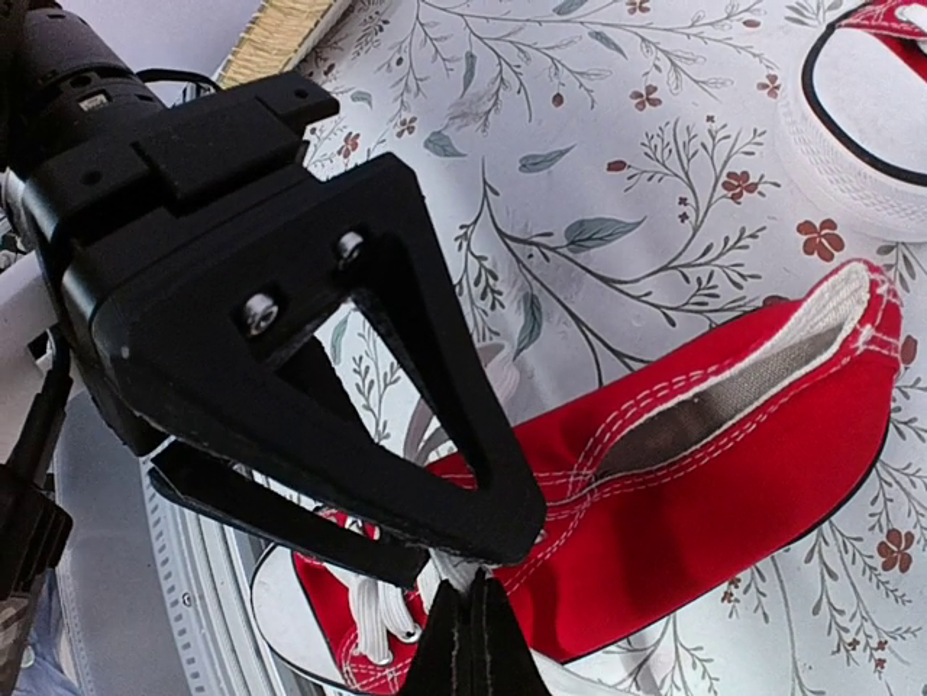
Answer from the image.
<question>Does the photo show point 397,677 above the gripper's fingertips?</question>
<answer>No.</answer>
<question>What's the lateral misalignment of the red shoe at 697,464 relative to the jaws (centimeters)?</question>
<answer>Close to 5.5 centimeters to the right.</answer>
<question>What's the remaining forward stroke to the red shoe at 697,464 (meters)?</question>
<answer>0.023 meters from the fingertips.</answer>
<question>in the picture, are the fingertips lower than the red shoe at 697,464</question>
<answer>Yes.</answer>
